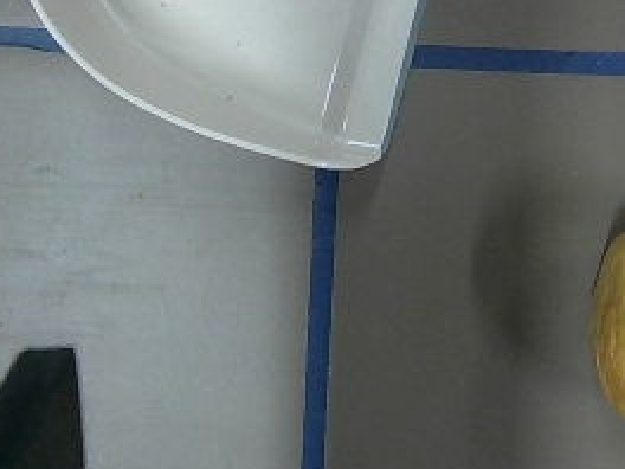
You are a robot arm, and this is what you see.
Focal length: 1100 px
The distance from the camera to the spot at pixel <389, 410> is 19 in.
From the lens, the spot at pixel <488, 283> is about 19 in away.
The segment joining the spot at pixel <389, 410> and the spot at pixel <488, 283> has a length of 3 in.
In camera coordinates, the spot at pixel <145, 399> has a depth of 19 in.
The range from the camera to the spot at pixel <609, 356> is 18 in.
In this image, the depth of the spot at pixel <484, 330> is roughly 19 in.
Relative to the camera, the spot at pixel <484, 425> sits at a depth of 19 in.
